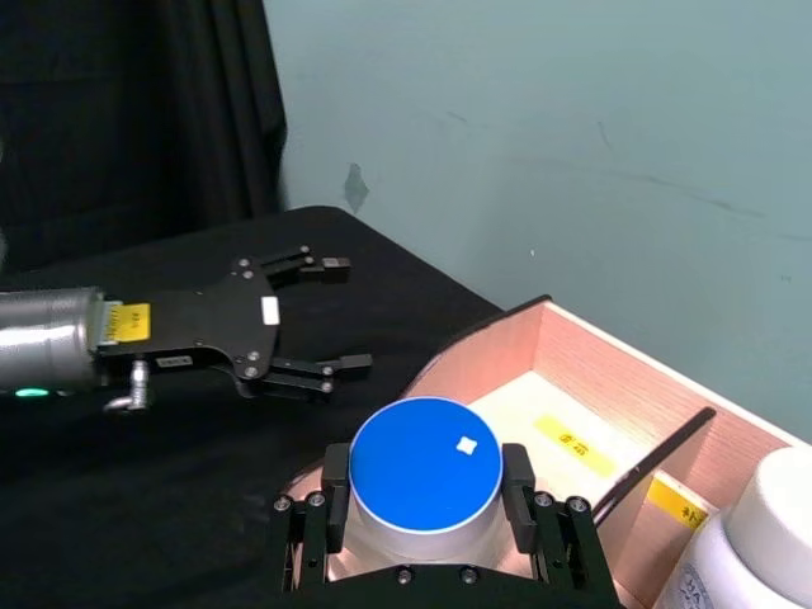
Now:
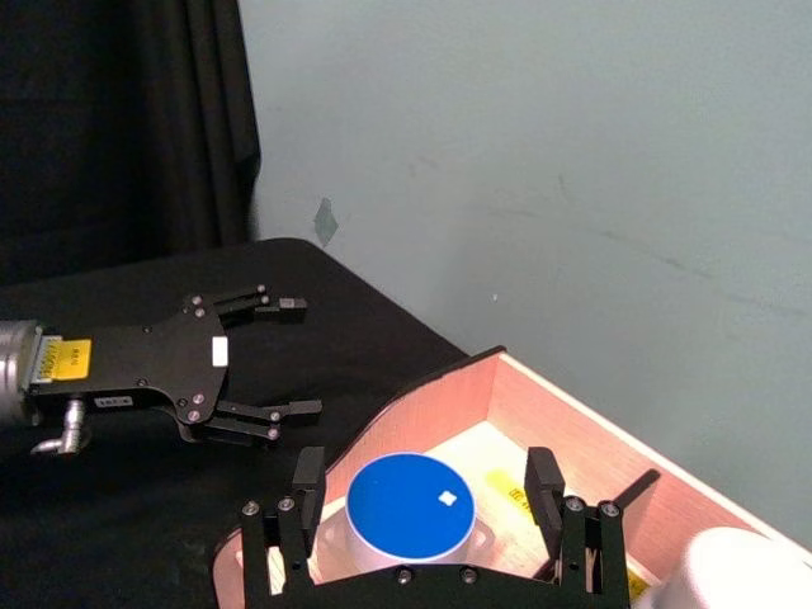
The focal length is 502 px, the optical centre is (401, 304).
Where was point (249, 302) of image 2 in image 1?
[294, 263]
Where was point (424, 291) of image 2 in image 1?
[459, 250]
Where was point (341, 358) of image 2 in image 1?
[381, 319]
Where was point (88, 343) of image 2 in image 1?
[146, 306]
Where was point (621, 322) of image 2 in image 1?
[665, 269]
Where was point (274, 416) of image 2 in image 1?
[327, 371]
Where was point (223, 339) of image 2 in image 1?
[273, 299]
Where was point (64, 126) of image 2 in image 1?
[94, 105]
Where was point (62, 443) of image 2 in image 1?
[131, 400]
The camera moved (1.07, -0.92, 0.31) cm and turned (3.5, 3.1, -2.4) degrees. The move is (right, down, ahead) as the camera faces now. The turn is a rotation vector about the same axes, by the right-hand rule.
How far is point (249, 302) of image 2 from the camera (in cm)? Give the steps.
Same point in image 1: (294, 263)
Lens distortion: small
Without the rotation = (294, 263) rotated by (-3.5, -3.1, 2.4) degrees = (267, 288)
Disparity in x = 267 - 249 = 18 px
Pixels from centre = 267 - 401 = -134 px
Depth = (focal length * move right - pixels from centre * move ahead) / disparity = (502 * 1.07 - (-134) * 0.31) / 18 = (537.14 - (-41.54)) / 18 = 578.68 / 18 = 32.1 cm
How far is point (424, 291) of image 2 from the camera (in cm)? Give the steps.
Same point in image 1: (459, 250)
Lens distortion: small
Without the rotation = (459, 250) rotated by (-3.5, -3.1, 2.4) degrees = (433, 283)
Disparity in x = 433 - 424 = 9 px, too small to triangulate
Depth by eye ~ 60.1 cm
